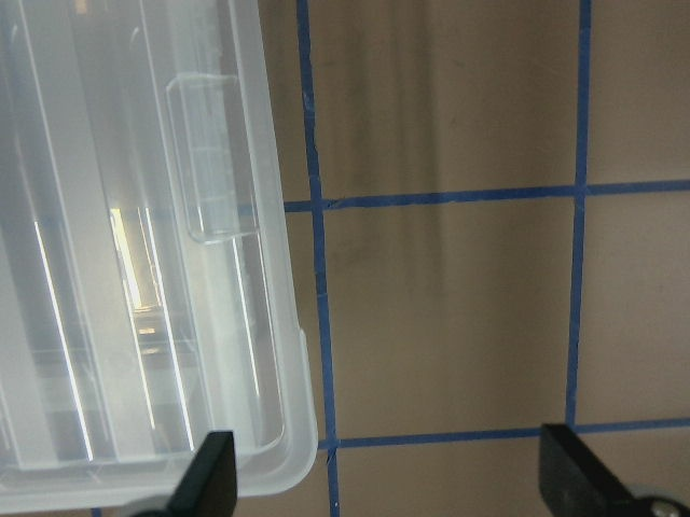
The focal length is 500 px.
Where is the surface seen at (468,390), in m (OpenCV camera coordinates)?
(0.119, 0.130, 0.493)

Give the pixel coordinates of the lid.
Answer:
[161,268]

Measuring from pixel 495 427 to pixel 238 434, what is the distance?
0.883 ft

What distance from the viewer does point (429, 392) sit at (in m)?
0.493

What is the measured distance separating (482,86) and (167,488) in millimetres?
393

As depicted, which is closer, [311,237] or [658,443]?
[311,237]

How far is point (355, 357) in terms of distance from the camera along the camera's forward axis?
0.484 metres

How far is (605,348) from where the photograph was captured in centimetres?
48.6

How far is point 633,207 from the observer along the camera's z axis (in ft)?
1.501

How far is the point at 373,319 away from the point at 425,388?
88mm

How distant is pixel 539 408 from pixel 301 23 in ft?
1.391

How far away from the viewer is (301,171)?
1.468 feet

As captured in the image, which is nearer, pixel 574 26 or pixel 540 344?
pixel 574 26

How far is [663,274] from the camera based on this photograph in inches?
18.54

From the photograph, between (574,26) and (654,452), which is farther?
(654,452)

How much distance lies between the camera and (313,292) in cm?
47.0

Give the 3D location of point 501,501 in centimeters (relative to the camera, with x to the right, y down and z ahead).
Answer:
(16.0, 25.2, 51.9)

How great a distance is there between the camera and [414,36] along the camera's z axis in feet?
1.396
